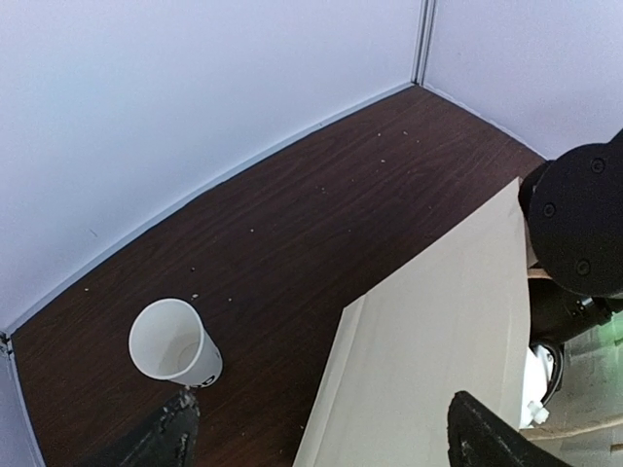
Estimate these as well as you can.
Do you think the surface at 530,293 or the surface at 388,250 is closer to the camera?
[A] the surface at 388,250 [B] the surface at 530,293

B

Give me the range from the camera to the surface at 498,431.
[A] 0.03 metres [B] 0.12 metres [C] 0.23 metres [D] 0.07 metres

D

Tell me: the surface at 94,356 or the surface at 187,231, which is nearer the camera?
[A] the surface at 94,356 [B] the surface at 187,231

A

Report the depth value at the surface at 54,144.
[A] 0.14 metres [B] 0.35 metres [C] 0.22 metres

B

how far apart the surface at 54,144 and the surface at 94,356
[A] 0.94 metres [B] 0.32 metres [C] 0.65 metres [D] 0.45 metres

B

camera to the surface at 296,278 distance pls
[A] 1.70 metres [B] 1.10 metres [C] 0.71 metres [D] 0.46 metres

D

